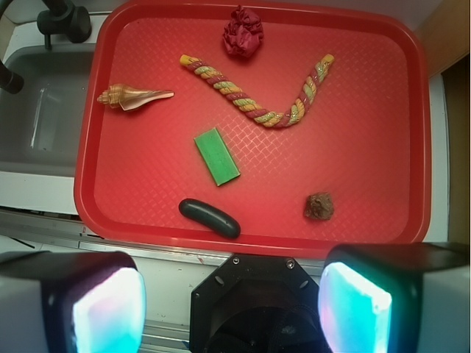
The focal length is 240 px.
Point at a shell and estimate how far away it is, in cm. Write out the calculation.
Position in the image: (132, 97)
Edges: (133, 109), (136, 89)
Size in the image = √((136 - 133)² + (109 - 89)²) = 20 px
Real size ≈ 2.4 cm
Depth = focal length · real size / size in the image = 240 · 2.4 / 20 = 28.8 cm
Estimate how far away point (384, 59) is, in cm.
29.4
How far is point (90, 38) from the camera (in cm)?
32.5
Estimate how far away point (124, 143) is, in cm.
30.0
